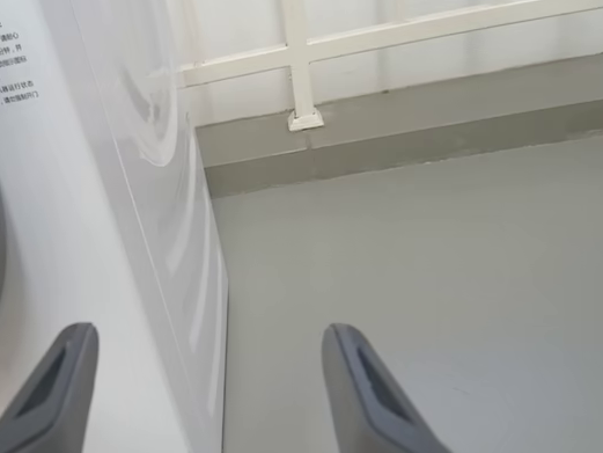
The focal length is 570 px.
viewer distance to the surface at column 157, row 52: 555 millimeters.
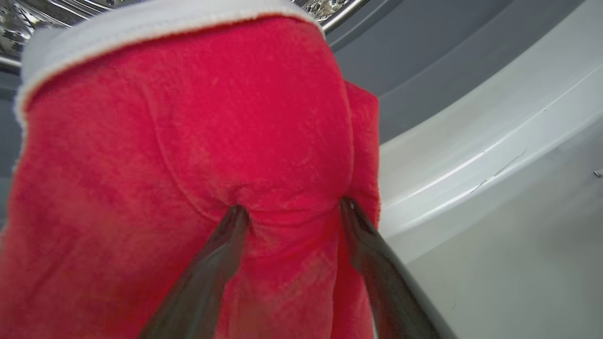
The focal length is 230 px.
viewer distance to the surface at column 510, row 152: 107 millimeters.
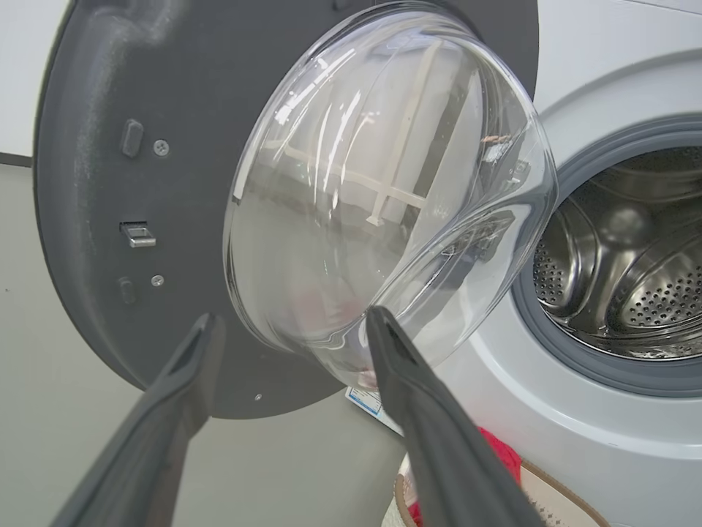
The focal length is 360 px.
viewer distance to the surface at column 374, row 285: 202 millimeters.
